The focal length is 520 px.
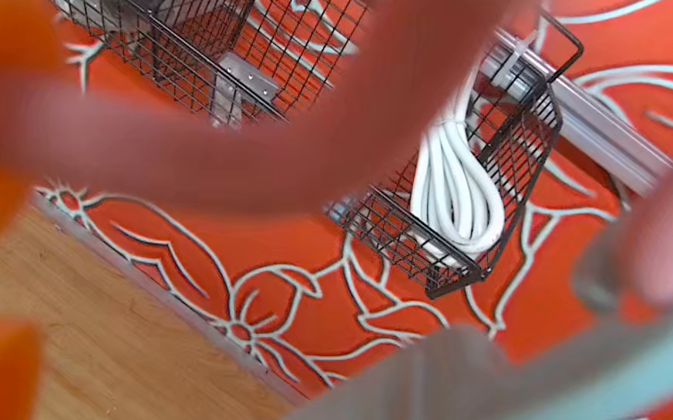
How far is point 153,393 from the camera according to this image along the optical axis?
492 millimetres

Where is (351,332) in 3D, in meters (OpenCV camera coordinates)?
(0.016, 0.118, 0.555)

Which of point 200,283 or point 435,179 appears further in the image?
point 200,283

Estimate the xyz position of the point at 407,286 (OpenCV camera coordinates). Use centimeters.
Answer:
(7.1, 6.8, 51.6)

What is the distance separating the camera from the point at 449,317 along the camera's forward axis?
515 mm

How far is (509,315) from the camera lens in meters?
0.495

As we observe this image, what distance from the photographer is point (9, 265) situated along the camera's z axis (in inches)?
19.67

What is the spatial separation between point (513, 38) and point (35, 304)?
46.5cm

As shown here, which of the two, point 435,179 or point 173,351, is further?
point 173,351

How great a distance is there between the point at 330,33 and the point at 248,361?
34.3cm

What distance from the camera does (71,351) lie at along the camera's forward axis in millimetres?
476

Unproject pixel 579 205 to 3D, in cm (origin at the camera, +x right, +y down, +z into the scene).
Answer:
(20.5, -0.5, 43.0)

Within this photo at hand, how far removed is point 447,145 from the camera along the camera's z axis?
0.314 m

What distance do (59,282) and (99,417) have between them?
134mm

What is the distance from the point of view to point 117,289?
0.544m

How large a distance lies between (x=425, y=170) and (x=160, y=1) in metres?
0.188

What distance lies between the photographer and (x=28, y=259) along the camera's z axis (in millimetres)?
514

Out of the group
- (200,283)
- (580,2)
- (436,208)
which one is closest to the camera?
(436,208)

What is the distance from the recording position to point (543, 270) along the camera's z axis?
0.466 metres

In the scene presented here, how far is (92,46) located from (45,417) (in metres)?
0.312

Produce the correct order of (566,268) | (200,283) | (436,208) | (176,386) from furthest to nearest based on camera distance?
1. (200,283)
2. (176,386)
3. (566,268)
4. (436,208)

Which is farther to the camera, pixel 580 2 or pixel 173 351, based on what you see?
pixel 173 351

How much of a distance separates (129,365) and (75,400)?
0.054 m
